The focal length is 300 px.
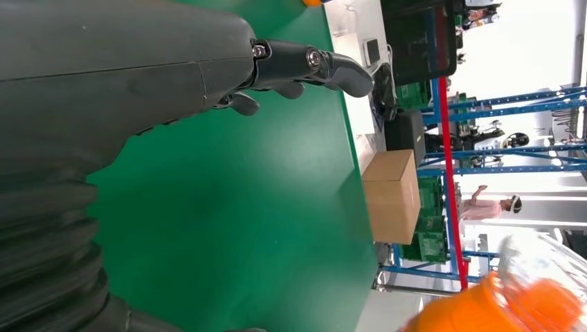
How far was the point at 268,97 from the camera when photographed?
0.545 m

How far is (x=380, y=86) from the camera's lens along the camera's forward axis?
1.049 meters

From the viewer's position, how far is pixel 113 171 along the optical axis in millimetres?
321
